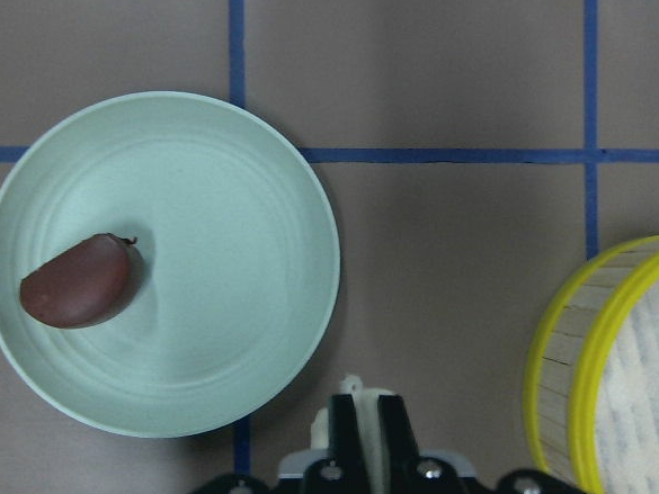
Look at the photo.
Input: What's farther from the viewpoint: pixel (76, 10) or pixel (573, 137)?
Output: Pixel (573, 137), I'd say.
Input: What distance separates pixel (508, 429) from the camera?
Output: Close to 13.8 inches.
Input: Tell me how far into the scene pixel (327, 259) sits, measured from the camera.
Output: It's about 12.3 inches away.
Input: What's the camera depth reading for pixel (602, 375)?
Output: Roughly 12.3 inches from the viewpoint.
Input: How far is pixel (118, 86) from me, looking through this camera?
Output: Somewhere near 12.5 inches.
